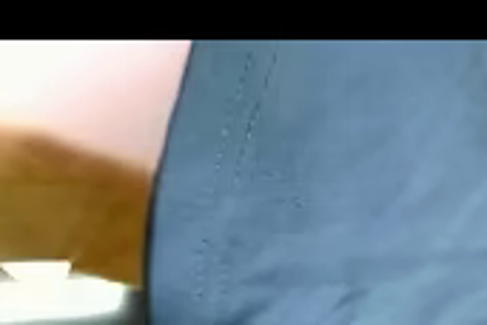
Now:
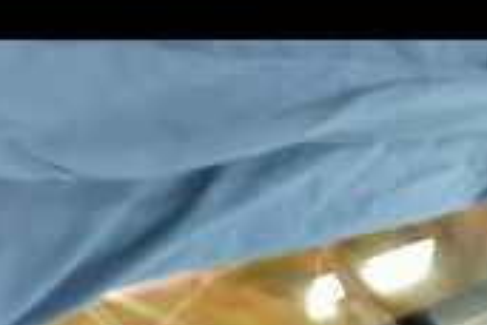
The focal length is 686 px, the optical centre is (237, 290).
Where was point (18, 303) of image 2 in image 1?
out of view
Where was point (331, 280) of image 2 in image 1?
out of view
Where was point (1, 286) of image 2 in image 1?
out of view
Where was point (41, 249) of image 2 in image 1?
out of view
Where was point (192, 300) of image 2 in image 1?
out of view
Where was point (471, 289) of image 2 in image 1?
out of view
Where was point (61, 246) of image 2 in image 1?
out of view
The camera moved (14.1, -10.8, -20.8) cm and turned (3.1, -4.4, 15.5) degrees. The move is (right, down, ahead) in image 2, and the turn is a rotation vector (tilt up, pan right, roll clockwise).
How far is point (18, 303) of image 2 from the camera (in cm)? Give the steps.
In image 1: out of view, so can't triangulate
Estimated depth ≈ 33.3 cm
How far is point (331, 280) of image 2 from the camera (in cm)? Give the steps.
In image 1: out of view, so can't triangulate
Estimated depth ≈ 52.1 cm
